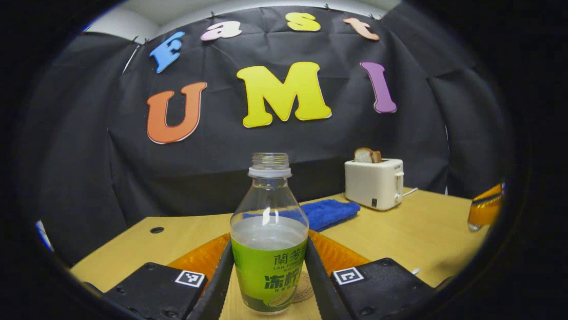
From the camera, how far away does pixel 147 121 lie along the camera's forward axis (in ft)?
1.572

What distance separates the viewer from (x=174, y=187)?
494 mm

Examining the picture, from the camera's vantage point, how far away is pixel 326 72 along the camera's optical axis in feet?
1.905

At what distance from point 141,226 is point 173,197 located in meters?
0.187

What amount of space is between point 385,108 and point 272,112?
506 mm

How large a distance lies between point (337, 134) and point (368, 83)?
33.1 cm

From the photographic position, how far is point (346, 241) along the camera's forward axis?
28.7 centimetres

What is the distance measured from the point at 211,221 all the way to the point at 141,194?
1.210 ft

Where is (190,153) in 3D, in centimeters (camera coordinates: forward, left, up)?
(50.2, 32.5, 2.6)

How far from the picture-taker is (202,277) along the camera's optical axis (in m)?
0.057

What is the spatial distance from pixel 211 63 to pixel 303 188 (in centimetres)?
69.7

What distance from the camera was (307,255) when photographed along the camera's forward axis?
10.5 centimetres

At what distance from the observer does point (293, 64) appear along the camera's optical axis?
0.565m

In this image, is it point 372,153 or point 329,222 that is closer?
point 329,222

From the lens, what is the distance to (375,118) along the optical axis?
1.993 ft

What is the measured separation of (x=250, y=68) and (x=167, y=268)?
0.686 m

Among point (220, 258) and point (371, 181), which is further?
point (371, 181)

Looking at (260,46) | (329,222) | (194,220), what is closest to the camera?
(329,222)

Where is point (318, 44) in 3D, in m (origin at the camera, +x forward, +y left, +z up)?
(0.582, -0.188, 0.623)

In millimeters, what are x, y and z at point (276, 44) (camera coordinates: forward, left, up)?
(561, 13, 590)

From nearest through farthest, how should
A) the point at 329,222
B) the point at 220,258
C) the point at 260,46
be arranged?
the point at 220,258 → the point at 329,222 → the point at 260,46

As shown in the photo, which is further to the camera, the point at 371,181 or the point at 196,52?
the point at 196,52

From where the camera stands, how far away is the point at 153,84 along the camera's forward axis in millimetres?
498
